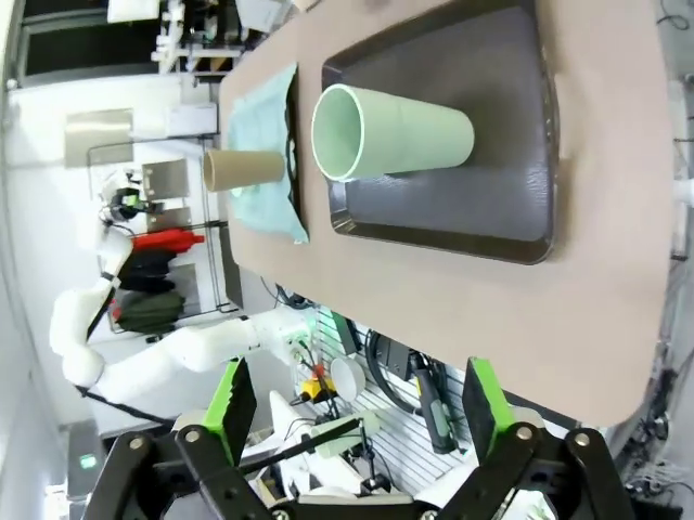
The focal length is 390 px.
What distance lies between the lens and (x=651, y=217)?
0.264m

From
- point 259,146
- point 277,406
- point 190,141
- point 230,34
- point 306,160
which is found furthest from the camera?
point 190,141

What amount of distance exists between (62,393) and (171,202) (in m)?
2.438

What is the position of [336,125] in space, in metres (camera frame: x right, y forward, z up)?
(-0.015, 0.376, 0.144)

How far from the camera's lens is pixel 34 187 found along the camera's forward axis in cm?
276.8

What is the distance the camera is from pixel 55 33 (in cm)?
237.8

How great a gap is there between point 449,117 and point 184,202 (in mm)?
3753

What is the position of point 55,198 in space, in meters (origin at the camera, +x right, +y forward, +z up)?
(-2.770, 2.914, 0.654)

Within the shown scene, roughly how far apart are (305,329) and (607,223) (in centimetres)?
94.3

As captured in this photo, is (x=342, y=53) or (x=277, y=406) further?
(x=277, y=406)

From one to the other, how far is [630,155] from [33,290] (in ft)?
14.118

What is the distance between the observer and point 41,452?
2795 millimetres

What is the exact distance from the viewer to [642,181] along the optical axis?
0.869 feet

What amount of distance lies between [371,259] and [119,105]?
3.637 meters

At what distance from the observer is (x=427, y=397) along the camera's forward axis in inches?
27.88

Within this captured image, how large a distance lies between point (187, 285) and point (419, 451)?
3550mm

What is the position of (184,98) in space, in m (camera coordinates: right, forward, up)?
(-1.650, 3.406, 1.688)

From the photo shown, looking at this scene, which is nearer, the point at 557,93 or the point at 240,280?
the point at 557,93

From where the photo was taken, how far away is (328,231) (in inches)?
27.63

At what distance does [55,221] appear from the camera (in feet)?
9.713

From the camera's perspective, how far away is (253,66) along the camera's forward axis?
2.840ft

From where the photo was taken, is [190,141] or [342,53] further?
[190,141]

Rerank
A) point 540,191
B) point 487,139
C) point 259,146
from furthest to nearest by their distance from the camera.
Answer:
point 259,146
point 487,139
point 540,191
